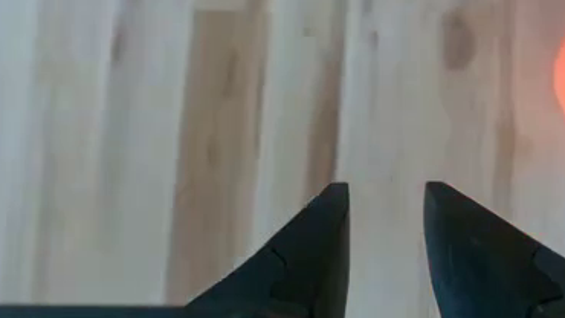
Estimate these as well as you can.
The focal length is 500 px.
whether the point at (545, 280) is farther from the viewer than the point at (446, 101)
A) No
B) Yes
A
Which is farther away in this picture, the point at (536, 22) or the point at (518, 297)?
A) the point at (518, 297)
B) the point at (536, 22)
B
Find the depth of the point at (20, 260).
A) 29 centimetres
B) 17 centimetres
C) 51 centimetres
D) 89 centimetres
A
Which is more close to camera, the point at (81, 38) or the point at (332, 308)?
A) the point at (332, 308)
B) the point at (81, 38)
A
